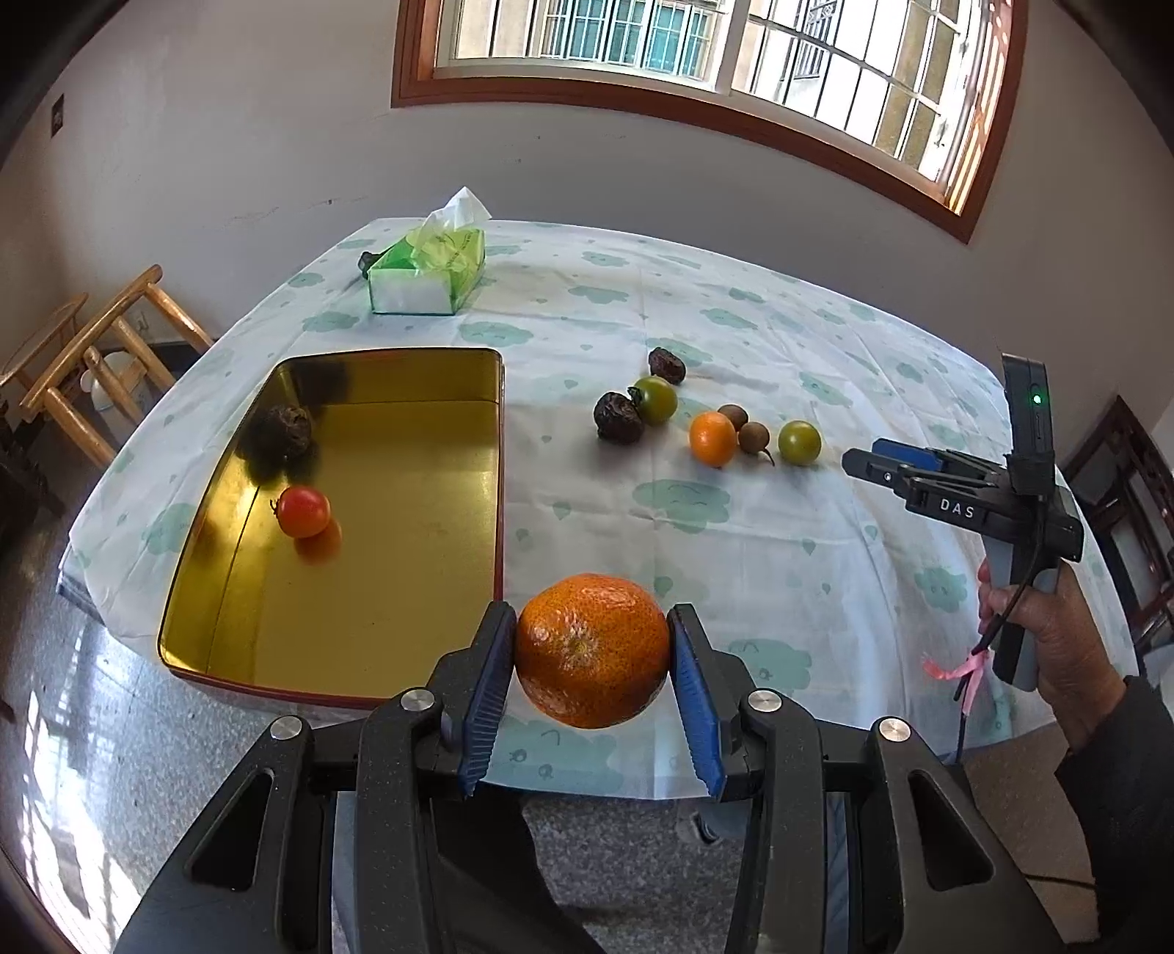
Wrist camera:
**Question:** If depth keying removed only the more distant of the green tissue pack and the red tomato near [303, 511], would the red tomato near [303, 511] disappear from the picture?
**Answer:** no

**Question:** If a banner gradually covered the image from the bottom up, which of the dark wrinkled fruit near [286, 431] or the green tissue pack would be hidden first?
**Answer:** the dark wrinkled fruit

**Question:** Turn the picture a quarter turn counterclockwise: would the green tomato near [657, 401] be below or above the dark wrinkled fruit near [286, 431]?
**Answer:** above

**Question:** Does the large orange mandarin near [591, 650] fail to be nearer the lens than the dark wrinkled fruit near [286, 431]?
**Answer:** no

**Question:** If the large orange mandarin near [591, 650] is struck on the side facing toward the red tomato near [303, 511], which way does it get knocked from the camera's view, right or left?
**Answer:** right

**Question:** A speaker who always confuses left and right asks for 'the left one' of the dark wrinkled fruit near [286, 431] and the green tomato near [657, 401] in this picture. Which do they actually want, the green tomato near [657, 401] or the dark wrinkled fruit near [286, 431]?
**Answer:** the green tomato

